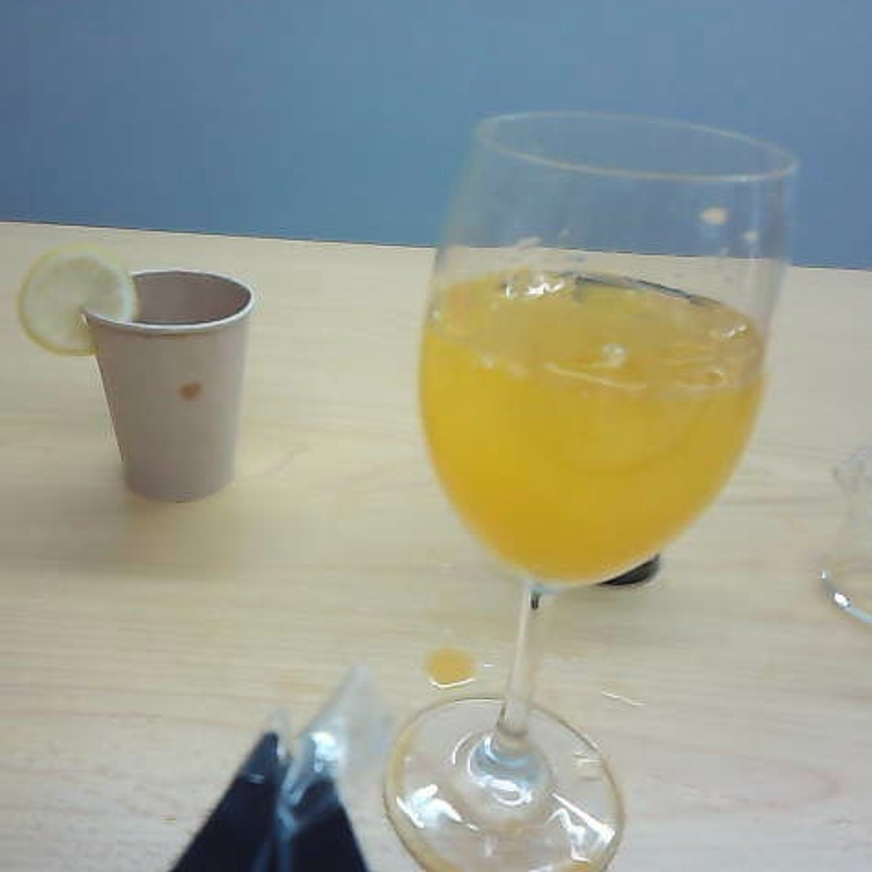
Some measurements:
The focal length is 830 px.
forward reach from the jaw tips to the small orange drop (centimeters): 16.9
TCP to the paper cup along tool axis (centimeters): 26.3
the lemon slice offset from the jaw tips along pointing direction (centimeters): 26.9
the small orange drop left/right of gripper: right
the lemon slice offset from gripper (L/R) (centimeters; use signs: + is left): +11.9
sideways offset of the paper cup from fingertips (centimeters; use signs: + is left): +7.6
